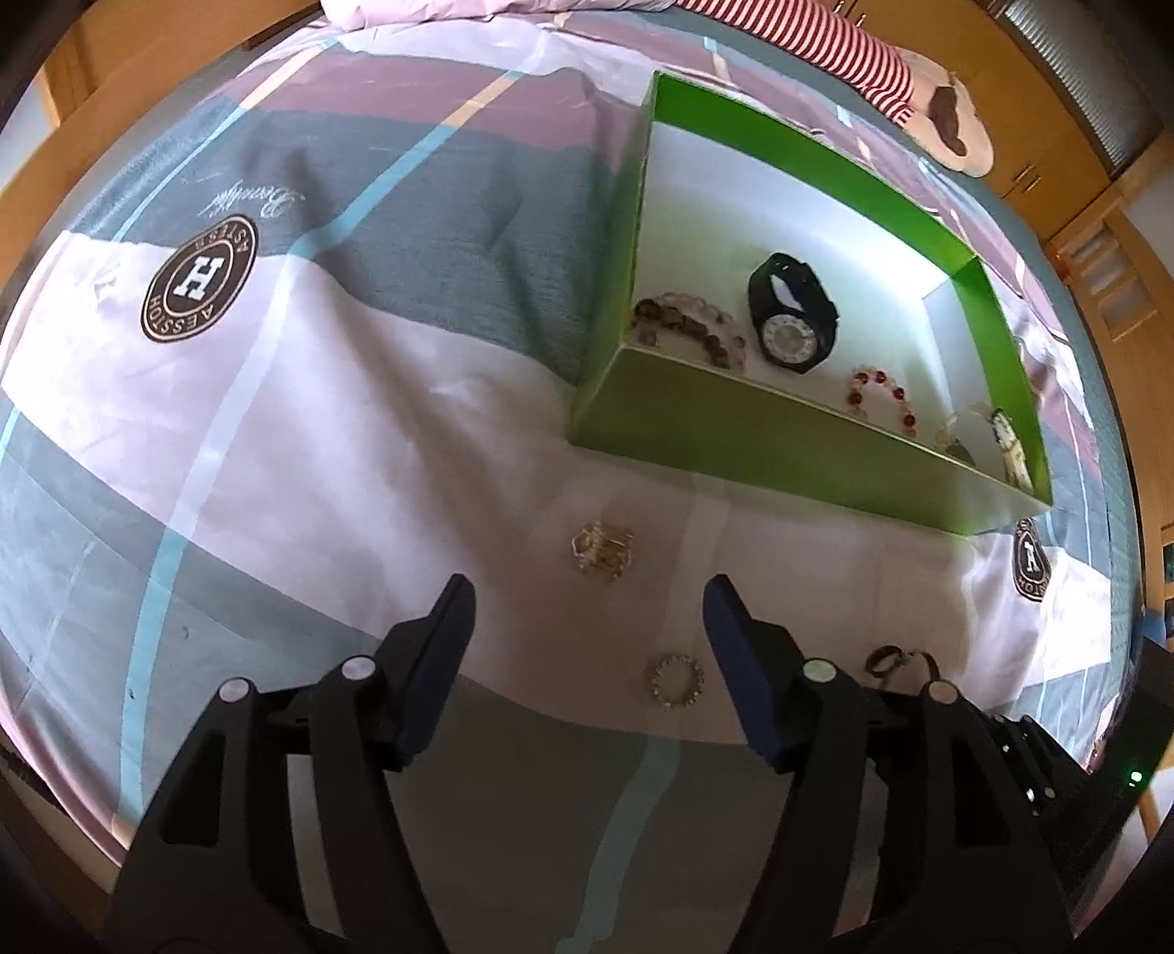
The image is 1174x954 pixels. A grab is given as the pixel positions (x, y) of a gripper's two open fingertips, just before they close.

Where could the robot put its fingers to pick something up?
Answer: [[738, 262], [839, 365]]

